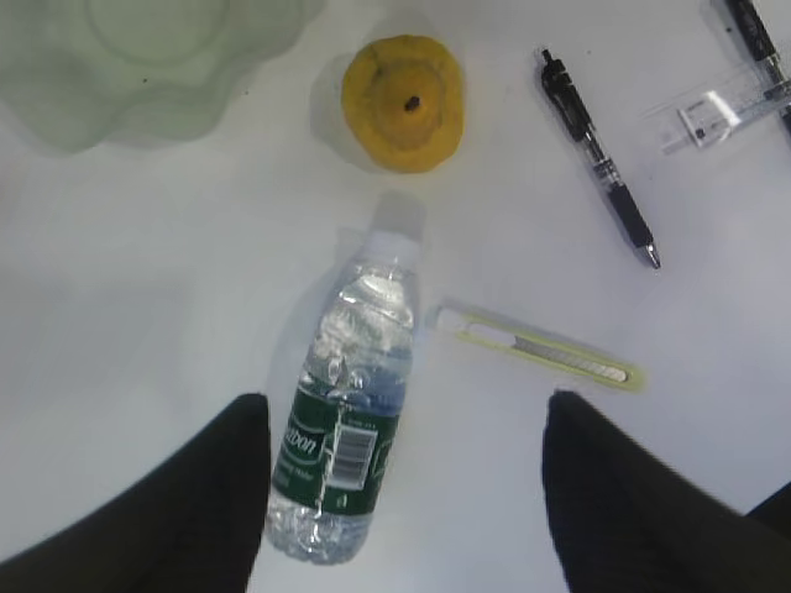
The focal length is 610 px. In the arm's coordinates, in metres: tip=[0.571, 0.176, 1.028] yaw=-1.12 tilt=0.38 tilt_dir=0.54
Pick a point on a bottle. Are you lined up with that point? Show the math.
Bottle: pixel (345, 419)
Spot straight below the gripper: (415, 334)
Offset right in the picture ≈ -0.036 m
Offset up in the picture ≈ -0.043 m
Picture right, in the arm's axes = (cos(yaw), sin(yaw)) = (cos(-1.12), sin(-1.12)) = (0.436, -0.900)
Picture up, in the arm's axes = (-sin(yaw), cos(yaw)) = (0.900, 0.436)
Move = offset right × picture right + offset up × picture up = -0.036 × (0.436, -0.900) + (-0.043) × (0.900, 0.436) = (-0.054, 0.014) m
Goal = tip + move = (0.571, 0.176) + (-0.054, 0.014) = (0.517, 0.190) m
Length of the move = √((-0.054)² + 0.014²) = 0.056 m
Lined up (within 0.02 m)? 0.056 ≥ 0.02, so no
